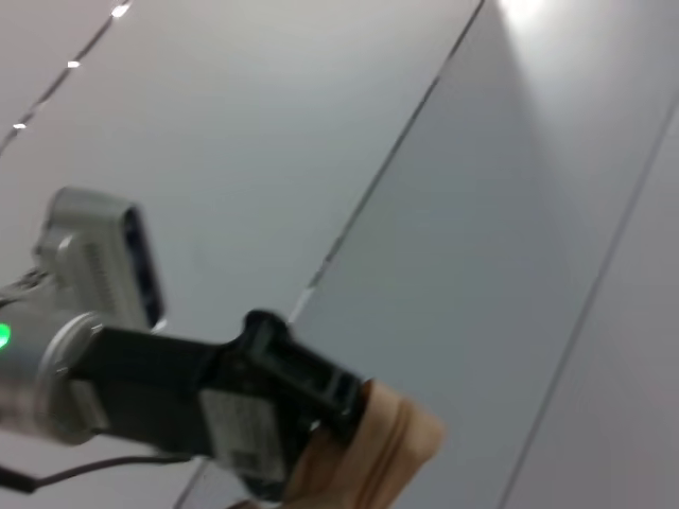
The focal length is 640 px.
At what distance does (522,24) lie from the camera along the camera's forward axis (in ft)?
3.264

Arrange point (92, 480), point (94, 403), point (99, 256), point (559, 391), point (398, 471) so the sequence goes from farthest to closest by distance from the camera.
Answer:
point (92, 480)
point (559, 391)
point (99, 256)
point (94, 403)
point (398, 471)

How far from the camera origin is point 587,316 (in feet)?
2.052

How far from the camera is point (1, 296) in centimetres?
31.2

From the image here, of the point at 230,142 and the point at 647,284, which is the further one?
the point at 230,142

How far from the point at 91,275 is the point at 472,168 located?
24.01 inches

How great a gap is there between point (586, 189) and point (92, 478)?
0.643 meters

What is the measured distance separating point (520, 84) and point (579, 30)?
4.25 inches

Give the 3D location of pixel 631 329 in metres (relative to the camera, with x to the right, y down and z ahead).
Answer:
(0.260, 0.067, 0.591)

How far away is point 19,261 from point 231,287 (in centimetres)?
24.6

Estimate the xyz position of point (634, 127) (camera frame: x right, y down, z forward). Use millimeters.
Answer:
(321, -143, 722)

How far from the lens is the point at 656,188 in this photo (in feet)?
2.165

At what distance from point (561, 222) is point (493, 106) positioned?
0.265 m

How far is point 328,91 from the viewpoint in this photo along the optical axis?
89.5cm

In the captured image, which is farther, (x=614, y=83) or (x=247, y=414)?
(x=614, y=83)

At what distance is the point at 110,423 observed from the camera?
0.299 m

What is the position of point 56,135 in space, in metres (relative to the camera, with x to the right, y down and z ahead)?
(-0.309, -0.129, 0.692)

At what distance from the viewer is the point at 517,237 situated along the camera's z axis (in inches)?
29.34

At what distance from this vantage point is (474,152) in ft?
2.888

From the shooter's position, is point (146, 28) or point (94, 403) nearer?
point (94, 403)

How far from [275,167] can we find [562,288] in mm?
398

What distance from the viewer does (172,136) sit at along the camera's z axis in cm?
76.7

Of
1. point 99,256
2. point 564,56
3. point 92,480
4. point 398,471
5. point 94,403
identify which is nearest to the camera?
point 398,471
